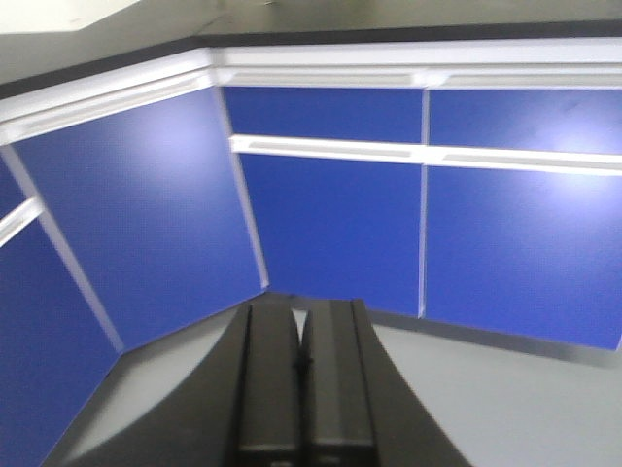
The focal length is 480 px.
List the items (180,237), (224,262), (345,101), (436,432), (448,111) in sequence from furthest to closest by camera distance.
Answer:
1. (224,262)
2. (180,237)
3. (345,101)
4. (448,111)
5. (436,432)

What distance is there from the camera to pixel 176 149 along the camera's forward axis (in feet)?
3.087

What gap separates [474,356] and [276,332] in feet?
3.608

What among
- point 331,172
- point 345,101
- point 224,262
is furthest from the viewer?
point 224,262

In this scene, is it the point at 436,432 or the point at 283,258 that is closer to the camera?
the point at 436,432

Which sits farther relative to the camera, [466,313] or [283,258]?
[283,258]

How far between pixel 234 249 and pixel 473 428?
0.628 m

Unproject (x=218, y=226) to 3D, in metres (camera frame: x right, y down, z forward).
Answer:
(-0.191, 0.027, 1.073)

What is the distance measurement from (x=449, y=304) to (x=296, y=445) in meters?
1.061

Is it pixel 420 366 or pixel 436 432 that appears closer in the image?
pixel 436 432

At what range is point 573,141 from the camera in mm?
760

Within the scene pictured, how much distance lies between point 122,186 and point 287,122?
1.120 ft

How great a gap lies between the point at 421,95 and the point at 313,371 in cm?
77.1

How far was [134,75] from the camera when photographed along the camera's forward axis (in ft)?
2.749

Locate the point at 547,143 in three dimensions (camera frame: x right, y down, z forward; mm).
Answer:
(392, -114, 776)

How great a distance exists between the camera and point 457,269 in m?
1.001

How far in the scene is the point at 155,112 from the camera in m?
0.889

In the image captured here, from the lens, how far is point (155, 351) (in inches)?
46.80

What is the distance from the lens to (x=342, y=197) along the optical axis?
3.230 ft

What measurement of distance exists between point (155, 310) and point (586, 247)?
89.3cm

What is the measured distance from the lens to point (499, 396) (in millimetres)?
1008

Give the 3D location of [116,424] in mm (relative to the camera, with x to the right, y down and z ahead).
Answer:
(-411, 461, 1056)

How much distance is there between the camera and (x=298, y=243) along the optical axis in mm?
1110
